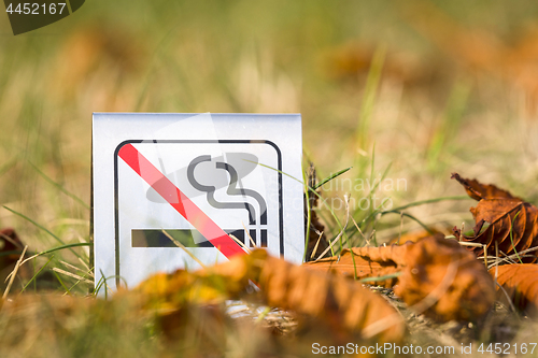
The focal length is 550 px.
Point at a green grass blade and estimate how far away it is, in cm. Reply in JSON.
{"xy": [36, 224], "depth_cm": 17.5}
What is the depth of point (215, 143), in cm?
16.8
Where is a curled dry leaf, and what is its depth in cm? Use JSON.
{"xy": [279, 295], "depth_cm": 12.5}
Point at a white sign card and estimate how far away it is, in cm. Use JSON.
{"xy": [194, 190], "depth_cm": 16.5}
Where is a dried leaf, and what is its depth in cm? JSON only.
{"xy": [433, 277], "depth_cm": 13.0}
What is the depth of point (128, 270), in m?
0.16
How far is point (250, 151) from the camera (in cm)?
16.8
